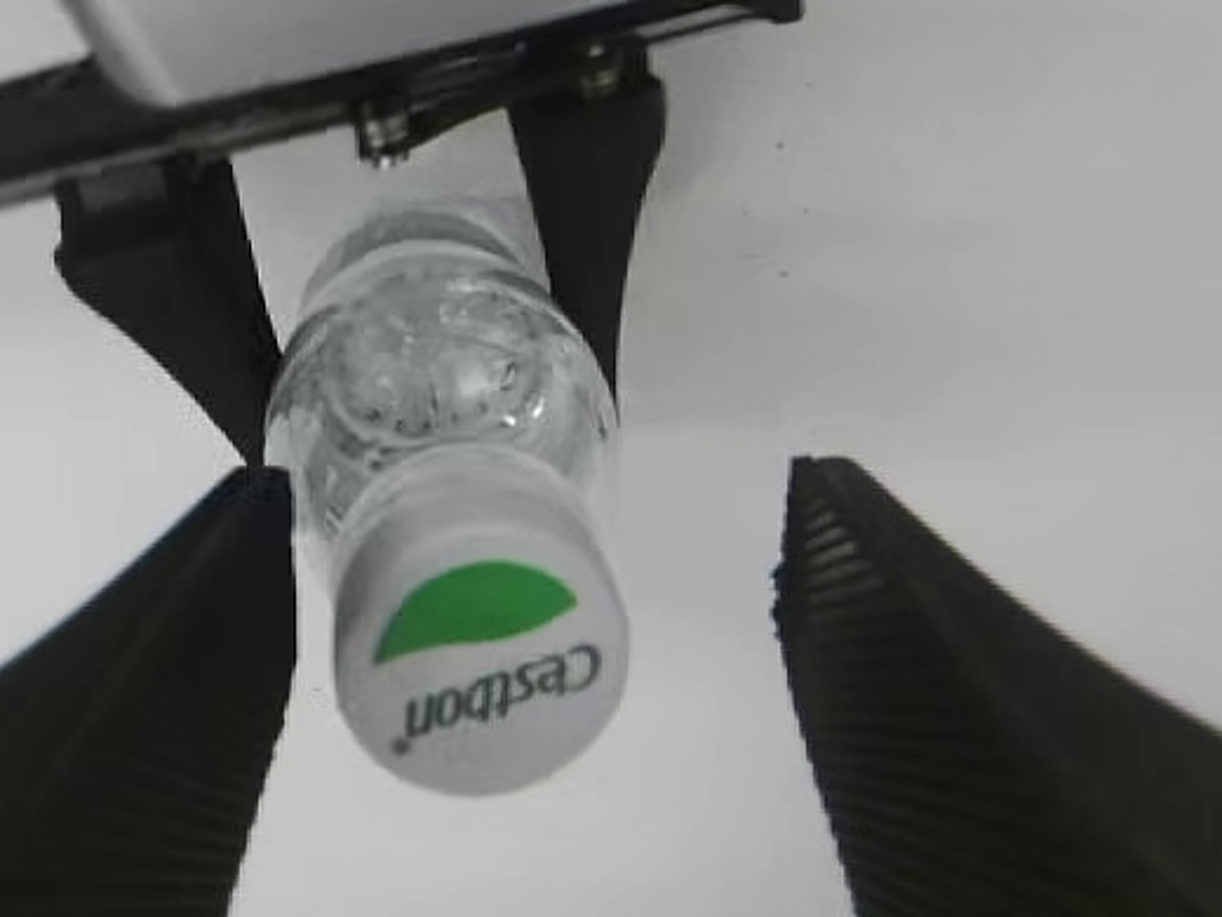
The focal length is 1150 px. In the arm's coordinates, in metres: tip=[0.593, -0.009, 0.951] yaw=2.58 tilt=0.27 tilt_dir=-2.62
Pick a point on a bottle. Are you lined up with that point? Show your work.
Bottle: pixel (440, 424)
Going straight down, the gripper lands at: (546, 552)
Offset right in the picture ≈ -0.009 m
Offset up in the picture ≈ 0.003 m
Picture right, in the arm's axes = (cos(yaw), sin(yaw)) = (cos(2.58), sin(2.58)) = (-0.846, 0.533)
Picture up, in the arm's axes = (-sin(yaw), cos(yaw)) = (-0.533, -0.846)
Move = offset right * picture right + offset up * picture up = -0.009 * (-0.846, 0.533) + 0.003 * (-0.533, -0.846) = (0.006, -0.007) m
Goal = tip + move = (0.593, -0.009) + (0.006, -0.007) = (0.599, -0.016) m
Length of the move = sqrt(0.006^2 + (-0.007)^2) = 0.009 m
Lined up (within 0.02 m)? 0.009 < 0.02, so yes
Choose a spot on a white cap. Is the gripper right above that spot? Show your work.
White cap: pixel (482, 633)
Going straight down, the gripper lands at: (546, 552)
Offset right in the picture ≈ -0.007 m
Offset up in the picture ≈ -0.006 m
Picture right, in the arm's axes = (cos(yaw), sin(yaw)) = (cos(2.58), sin(2.58)) = (-0.846, 0.533)
Picture up, in the arm's axes = (-sin(yaw), cos(yaw)) = (-0.533, -0.846)
Move = offset right * picture right + offset up * picture up = -0.007 * (-0.846, 0.533) + (-0.006) * (-0.533, -0.846) = (0.009, 0.001) m
Goal = tip + move = (0.593, -0.009) + (0.009, 0.001) = (0.602, -0.008) m
Length of the move = sqrt(0.009^2 + 0.001^2) = 0.009 m
Lined up (within 0.02 m)? 0.009 < 0.02, so yes
